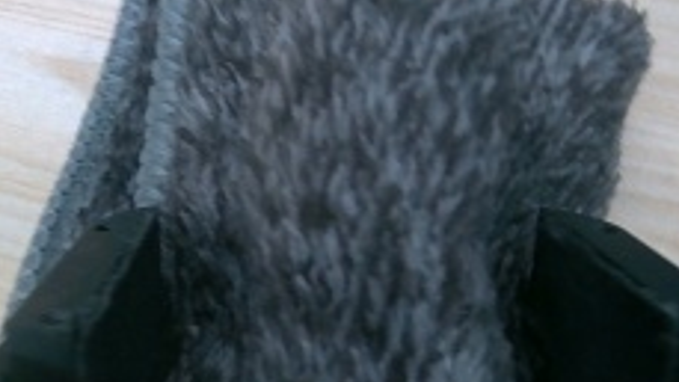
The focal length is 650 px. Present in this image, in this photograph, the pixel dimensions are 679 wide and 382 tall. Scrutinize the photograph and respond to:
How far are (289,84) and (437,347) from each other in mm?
36

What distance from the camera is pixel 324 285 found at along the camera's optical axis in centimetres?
7.3

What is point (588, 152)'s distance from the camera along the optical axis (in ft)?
0.35

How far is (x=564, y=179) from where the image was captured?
0.10 metres

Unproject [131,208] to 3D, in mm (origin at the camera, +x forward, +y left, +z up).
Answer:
(96, 32, -3)

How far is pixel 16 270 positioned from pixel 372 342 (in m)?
0.08

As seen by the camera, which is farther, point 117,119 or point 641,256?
point 117,119

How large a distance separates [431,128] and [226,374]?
0.137ft

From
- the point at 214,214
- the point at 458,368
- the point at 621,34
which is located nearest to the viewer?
the point at 458,368

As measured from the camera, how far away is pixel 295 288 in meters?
0.07

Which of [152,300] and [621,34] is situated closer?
[152,300]

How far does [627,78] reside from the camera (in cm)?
11.5

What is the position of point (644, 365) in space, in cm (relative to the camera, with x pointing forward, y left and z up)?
(7.2, -3.3, -1.9)

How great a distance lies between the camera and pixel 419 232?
0.07 metres

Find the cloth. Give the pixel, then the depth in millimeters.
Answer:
[360,152], 76 millimeters

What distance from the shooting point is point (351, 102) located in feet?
0.25

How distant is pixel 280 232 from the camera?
0.08m

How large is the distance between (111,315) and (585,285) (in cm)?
5.8
